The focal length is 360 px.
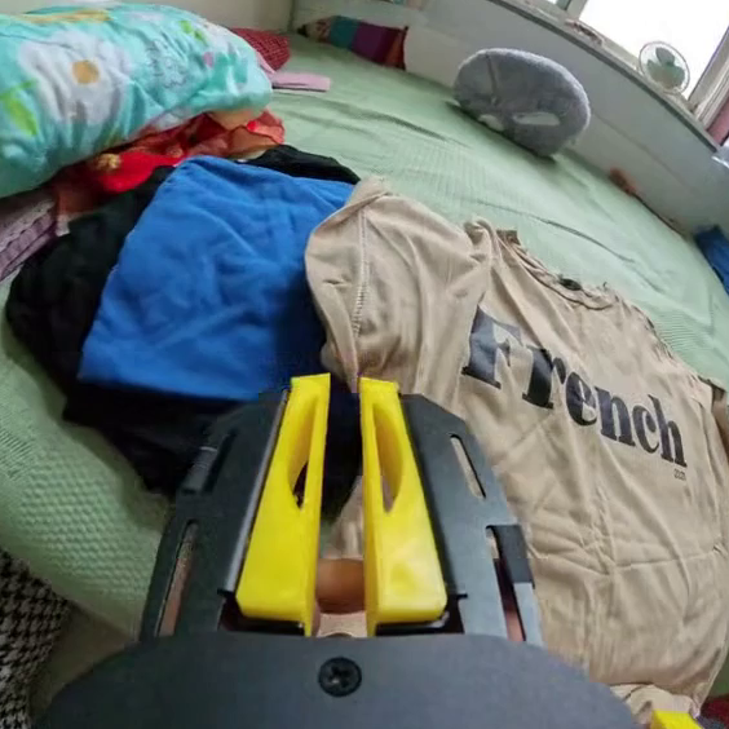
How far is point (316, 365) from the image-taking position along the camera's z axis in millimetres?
242

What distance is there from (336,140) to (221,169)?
338 millimetres

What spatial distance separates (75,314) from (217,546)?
0.787 feet

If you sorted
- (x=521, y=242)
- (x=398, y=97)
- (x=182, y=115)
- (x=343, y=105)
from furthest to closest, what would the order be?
(x=398, y=97) → (x=343, y=105) → (x=521, y=242) → (x=182, y=115)

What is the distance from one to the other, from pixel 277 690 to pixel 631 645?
388 millimetres

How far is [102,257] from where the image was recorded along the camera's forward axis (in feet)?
0.747

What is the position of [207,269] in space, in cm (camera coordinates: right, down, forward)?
(-11.6, -7.3, 25.3)

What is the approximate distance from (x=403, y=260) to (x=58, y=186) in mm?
356

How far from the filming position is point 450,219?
1.592 ft

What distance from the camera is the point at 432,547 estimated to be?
70mm

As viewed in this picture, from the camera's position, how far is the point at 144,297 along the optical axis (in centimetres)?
22.7

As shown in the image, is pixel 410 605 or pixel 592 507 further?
pixel 592 507

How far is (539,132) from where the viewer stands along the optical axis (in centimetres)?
91.3

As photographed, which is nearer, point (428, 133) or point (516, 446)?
point (516, 446)

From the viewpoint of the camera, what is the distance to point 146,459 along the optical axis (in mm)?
195

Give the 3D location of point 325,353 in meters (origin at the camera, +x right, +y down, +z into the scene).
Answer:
(-0.024, -0.007, 0.220)

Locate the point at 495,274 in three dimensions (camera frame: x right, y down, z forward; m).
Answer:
(0.154, -0.107, 0.408)

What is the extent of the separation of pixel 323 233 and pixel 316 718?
0.924 feet

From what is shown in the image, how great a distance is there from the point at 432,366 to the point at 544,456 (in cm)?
14.8

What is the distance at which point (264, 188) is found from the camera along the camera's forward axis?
1.072 feet

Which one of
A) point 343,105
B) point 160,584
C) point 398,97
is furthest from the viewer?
point 398,97

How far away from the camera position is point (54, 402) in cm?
21.0

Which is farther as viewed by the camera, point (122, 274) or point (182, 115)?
point (182, 115)
